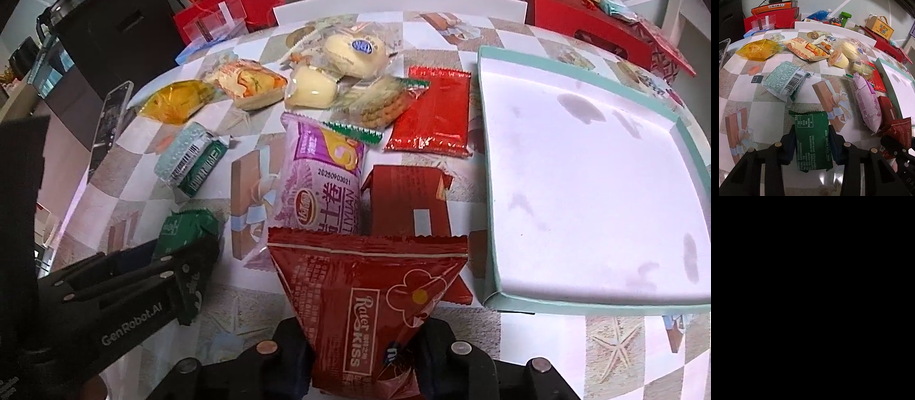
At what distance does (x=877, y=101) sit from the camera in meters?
0.12

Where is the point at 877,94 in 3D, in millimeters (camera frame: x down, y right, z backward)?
(-11, 149, -192)

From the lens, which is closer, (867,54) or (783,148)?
(783,148)

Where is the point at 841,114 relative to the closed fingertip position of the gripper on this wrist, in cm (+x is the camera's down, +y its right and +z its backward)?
(-1.5, 4.9, -2.1)

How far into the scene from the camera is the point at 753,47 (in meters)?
0.15

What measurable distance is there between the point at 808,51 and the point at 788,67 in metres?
0.07

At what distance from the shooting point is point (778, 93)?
126mm

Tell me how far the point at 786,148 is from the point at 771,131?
5.9 centimetres

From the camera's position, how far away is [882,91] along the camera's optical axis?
19.1 cm

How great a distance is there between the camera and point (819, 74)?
18.4cm

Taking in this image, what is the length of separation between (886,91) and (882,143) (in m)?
0.15

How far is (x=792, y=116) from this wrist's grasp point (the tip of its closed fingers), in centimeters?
3.3

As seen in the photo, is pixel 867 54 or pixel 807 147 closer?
pixel 807 147

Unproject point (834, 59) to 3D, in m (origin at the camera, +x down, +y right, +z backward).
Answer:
(-0.084, 0.038, -0.184)

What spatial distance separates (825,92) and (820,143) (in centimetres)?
9.3

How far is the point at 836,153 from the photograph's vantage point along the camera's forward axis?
73 mm

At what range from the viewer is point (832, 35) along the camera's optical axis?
287 mm

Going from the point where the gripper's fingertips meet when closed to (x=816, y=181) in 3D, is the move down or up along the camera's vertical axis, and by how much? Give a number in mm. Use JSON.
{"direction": "down", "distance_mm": 74}

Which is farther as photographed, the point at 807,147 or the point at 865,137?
the point at 865,137

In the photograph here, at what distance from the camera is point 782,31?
0.832 feet

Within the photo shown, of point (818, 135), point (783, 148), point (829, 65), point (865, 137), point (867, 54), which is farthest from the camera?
point (867, 54)

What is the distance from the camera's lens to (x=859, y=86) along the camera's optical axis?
0.14 meters

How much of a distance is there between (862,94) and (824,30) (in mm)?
345

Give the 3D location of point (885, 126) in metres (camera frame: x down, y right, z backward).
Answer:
(0.047, 0.123, -0.126)

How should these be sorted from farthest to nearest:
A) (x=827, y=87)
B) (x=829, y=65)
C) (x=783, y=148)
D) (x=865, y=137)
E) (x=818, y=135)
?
(x=829, y=65) → (x=827, y=87) → (x=865, y=137) → (x=818, y=135) → (x=783, y=148)

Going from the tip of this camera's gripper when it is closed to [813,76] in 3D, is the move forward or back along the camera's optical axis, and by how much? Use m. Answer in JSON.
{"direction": "forward", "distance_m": 0.052}

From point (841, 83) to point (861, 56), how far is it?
3.54 inches
